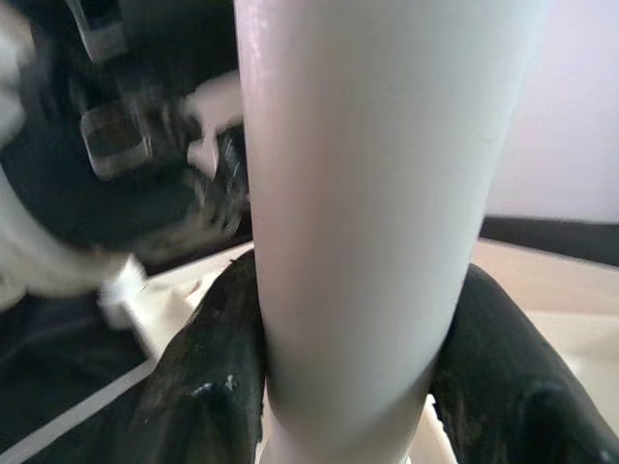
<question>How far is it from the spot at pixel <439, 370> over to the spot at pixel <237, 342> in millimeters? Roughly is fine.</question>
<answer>36</answer>
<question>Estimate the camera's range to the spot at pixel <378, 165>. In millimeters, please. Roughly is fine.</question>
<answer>51</answer>
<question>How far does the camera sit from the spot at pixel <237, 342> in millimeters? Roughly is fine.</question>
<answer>62</answer>
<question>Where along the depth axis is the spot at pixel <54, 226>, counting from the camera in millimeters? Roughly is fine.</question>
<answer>101</answer>
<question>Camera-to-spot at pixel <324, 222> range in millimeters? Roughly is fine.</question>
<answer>55</answer>
